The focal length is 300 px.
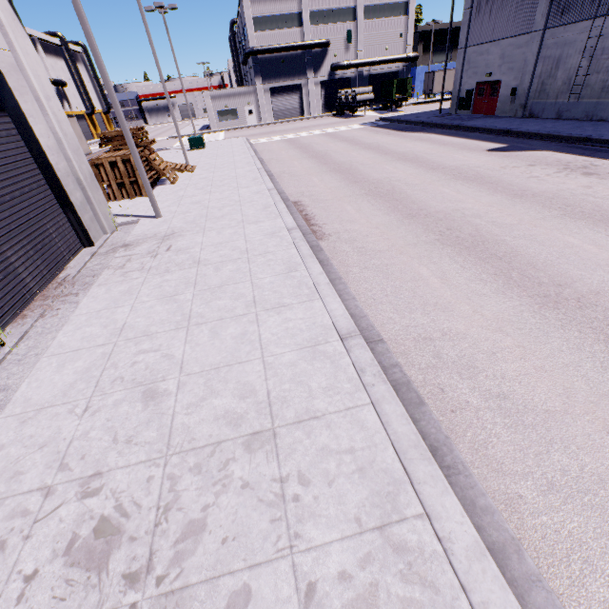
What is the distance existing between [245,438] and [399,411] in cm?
185

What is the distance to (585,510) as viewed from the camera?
9.45 feet

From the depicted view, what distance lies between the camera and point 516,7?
70.5ft

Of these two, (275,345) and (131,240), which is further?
(131,240)

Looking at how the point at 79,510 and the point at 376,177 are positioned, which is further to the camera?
the point at 376,177

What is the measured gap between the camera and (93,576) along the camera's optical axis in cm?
266

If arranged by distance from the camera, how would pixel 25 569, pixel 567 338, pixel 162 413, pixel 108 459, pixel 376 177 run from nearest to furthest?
pixel 25 569 < pixel 108 459 < pixel 162 413 < pixel 567 338 < pixel 376 177

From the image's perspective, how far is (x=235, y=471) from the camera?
328cm

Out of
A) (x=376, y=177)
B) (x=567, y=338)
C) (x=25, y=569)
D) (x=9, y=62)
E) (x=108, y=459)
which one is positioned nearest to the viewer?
(x=25, y=569)

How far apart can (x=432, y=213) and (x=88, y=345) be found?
9.52m

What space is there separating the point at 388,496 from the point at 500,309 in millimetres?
4025

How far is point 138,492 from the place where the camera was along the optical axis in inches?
126

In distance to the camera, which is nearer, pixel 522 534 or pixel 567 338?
pixel 522 534

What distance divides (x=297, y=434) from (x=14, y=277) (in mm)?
7503

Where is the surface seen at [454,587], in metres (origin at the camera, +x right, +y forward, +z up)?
(1.16, 2.35, -2.19)

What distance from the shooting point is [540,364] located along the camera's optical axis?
170 inches

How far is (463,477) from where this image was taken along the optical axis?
317 centimetres

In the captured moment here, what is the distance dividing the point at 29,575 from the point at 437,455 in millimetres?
4044

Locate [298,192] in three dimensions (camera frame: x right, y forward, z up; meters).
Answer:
(-0.27, 13.17, 4.84)

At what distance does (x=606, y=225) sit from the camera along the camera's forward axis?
7594 millimetres

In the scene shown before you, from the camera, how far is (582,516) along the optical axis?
285cm

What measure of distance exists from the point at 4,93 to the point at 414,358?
11244 mm

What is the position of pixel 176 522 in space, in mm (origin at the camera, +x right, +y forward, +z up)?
(-1232, 2932, -2103)
